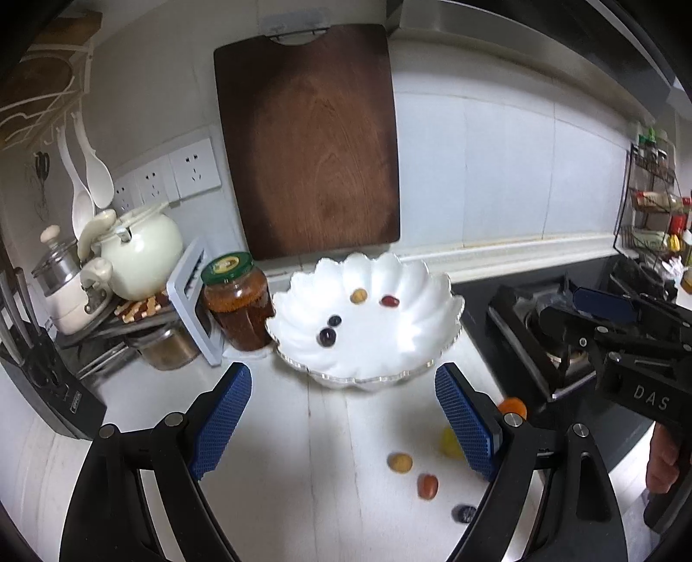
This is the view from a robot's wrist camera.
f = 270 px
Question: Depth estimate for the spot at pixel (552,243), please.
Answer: approximately 20.5in

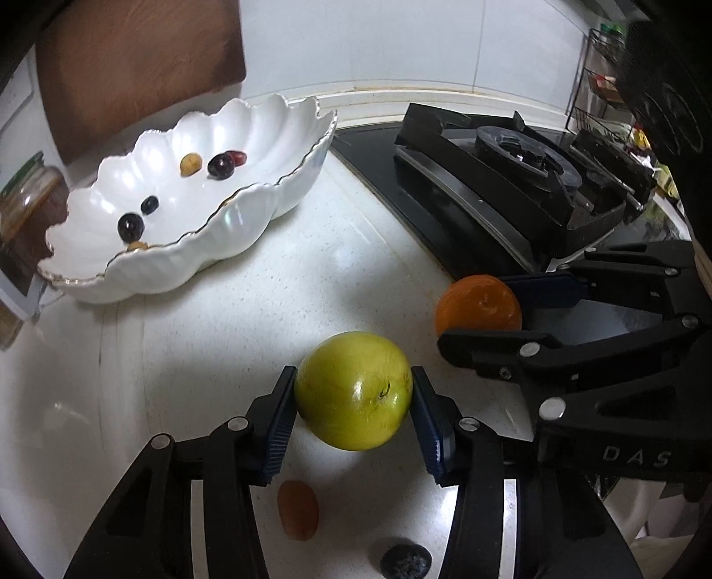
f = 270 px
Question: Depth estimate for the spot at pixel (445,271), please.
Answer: approximately 6.9in

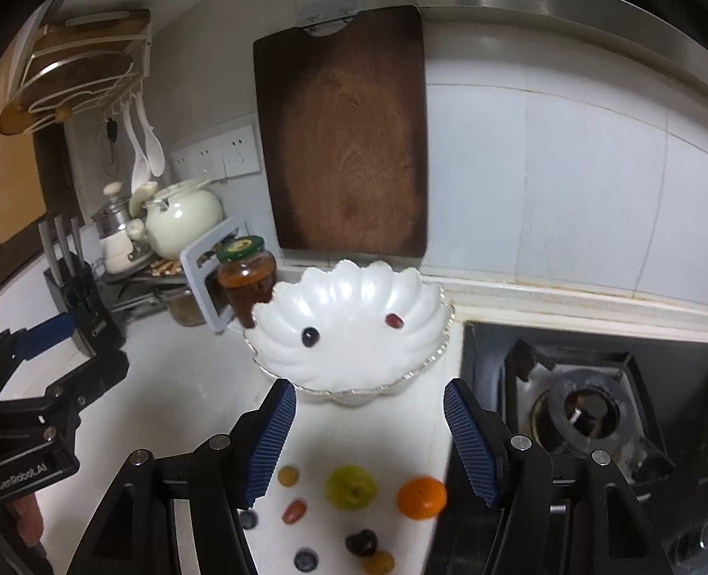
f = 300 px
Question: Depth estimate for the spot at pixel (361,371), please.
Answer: approximately 15.2in

